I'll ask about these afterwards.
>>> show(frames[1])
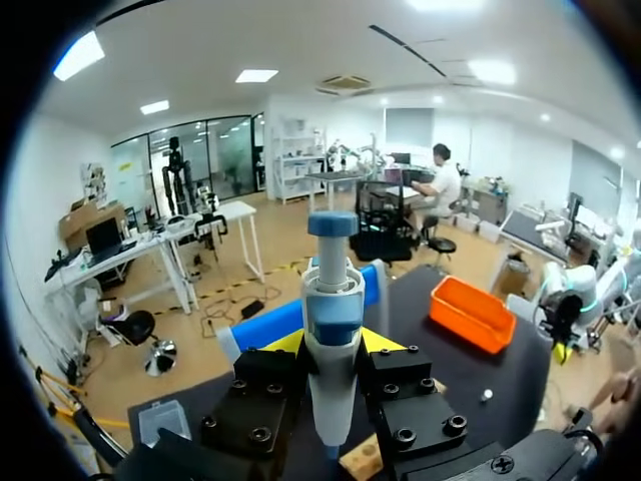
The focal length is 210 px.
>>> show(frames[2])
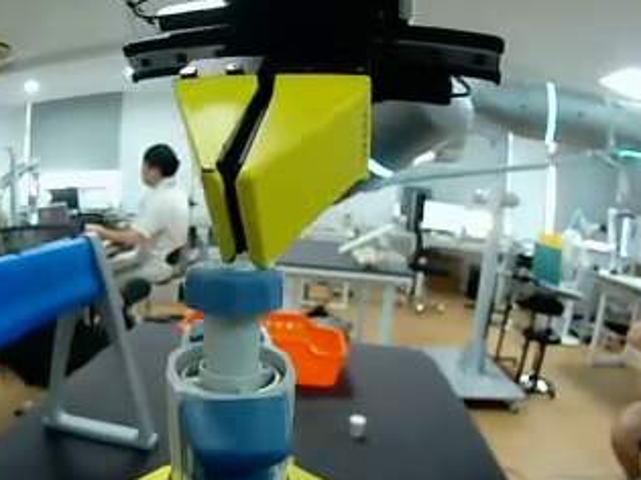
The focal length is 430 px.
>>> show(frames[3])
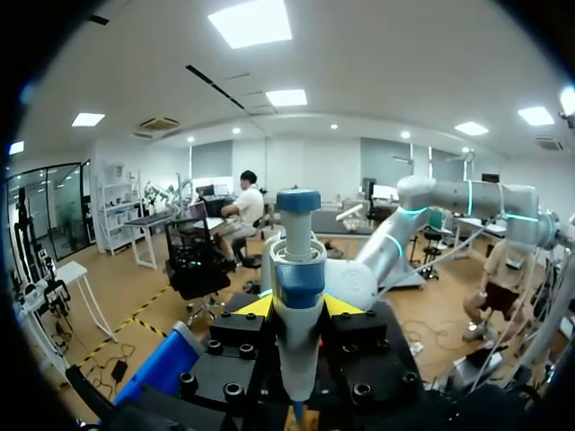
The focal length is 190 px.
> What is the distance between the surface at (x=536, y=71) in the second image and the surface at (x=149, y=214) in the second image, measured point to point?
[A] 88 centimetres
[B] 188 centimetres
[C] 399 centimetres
C
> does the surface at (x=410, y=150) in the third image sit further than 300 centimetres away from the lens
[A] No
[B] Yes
B
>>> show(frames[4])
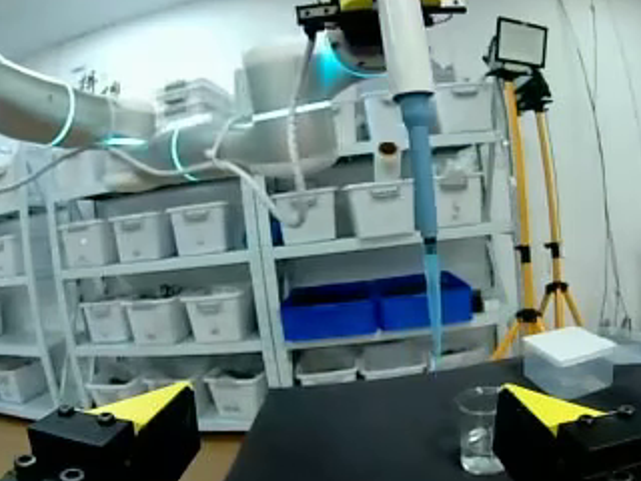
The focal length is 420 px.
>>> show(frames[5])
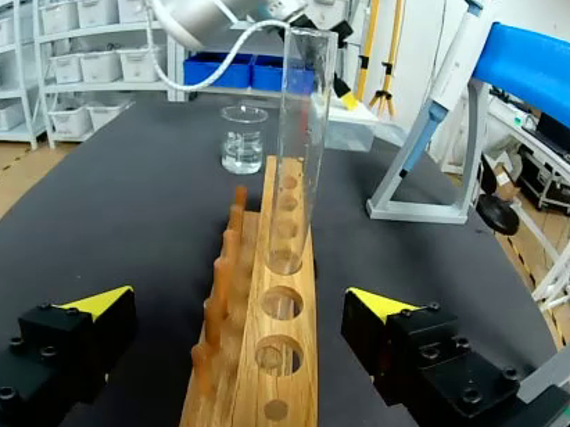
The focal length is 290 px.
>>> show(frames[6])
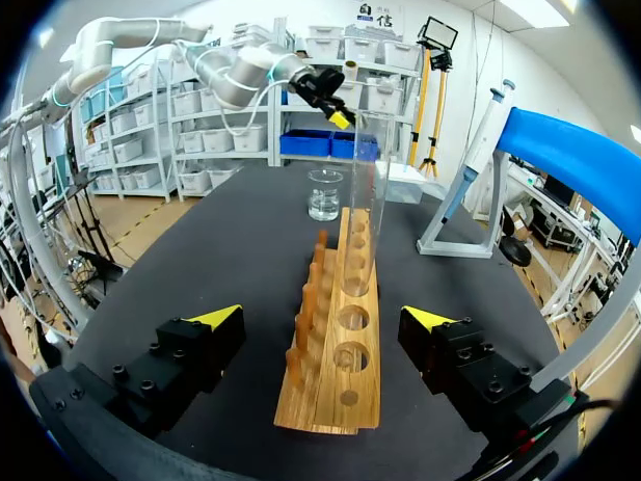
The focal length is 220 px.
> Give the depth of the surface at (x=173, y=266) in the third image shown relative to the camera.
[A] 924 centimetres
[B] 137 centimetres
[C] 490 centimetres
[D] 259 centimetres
B
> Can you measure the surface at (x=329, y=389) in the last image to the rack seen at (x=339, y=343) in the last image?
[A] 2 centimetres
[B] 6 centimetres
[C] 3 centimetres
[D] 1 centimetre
C
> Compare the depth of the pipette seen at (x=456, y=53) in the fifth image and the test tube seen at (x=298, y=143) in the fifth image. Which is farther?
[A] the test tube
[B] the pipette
B
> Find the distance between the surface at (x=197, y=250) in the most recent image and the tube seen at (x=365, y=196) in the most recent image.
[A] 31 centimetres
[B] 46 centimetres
A
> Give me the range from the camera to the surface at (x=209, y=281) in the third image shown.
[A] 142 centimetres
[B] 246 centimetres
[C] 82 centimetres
A
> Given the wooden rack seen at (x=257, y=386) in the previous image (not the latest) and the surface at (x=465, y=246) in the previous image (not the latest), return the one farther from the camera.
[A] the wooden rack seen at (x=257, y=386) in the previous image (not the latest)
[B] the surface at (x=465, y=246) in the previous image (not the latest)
B
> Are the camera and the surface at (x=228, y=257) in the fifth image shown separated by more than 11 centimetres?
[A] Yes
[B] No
A
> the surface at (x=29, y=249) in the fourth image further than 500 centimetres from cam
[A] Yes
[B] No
B
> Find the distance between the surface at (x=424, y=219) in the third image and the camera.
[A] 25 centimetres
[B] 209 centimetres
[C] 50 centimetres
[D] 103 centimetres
C
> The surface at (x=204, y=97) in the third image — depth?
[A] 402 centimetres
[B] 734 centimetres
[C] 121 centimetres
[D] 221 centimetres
D
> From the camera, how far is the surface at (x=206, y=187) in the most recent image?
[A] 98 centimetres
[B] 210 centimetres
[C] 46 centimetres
B
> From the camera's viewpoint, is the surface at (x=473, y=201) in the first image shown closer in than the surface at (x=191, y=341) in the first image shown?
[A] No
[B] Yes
A
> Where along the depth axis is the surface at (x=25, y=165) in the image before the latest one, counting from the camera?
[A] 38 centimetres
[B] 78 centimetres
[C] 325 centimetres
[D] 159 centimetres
D
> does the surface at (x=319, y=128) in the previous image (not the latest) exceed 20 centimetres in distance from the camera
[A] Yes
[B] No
B
